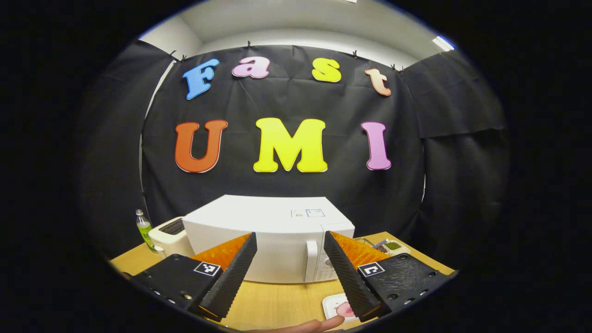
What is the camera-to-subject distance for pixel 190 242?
259 millimetres

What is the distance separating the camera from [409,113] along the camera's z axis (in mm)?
691

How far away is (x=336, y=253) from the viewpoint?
108 millimetres

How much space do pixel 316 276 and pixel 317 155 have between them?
54.8 centimetres

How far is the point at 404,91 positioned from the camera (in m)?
0.699

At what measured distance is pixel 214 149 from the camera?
0.618 m

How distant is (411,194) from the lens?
680mm

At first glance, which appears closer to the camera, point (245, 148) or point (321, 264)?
point (321, 264)

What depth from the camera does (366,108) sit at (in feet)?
2.273

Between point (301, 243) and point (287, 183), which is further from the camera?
point (287, 183)

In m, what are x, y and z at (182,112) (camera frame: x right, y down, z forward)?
(-0.615, -0.355, 0.587)

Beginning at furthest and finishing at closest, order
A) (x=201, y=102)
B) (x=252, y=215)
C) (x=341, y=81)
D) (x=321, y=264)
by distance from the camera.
1. (x=341, y=81)
2. (x=201, y=102)
3. (x=252, y=215)
4. (x=321, y=264)

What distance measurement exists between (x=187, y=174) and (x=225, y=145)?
0.262m

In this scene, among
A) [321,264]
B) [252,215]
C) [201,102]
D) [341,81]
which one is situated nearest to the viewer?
[321,264]

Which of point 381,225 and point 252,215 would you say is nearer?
point 252,215

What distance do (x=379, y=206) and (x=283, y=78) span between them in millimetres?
940

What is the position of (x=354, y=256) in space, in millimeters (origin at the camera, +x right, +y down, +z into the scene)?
(48, 80, 92)

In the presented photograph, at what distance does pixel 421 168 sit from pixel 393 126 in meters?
0.365

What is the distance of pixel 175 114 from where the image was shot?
0.571 meters

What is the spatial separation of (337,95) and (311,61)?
32.1 centimetres

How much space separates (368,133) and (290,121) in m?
0.398

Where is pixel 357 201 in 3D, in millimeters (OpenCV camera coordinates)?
(310, 182, 665)

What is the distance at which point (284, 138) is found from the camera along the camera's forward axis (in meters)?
0.662
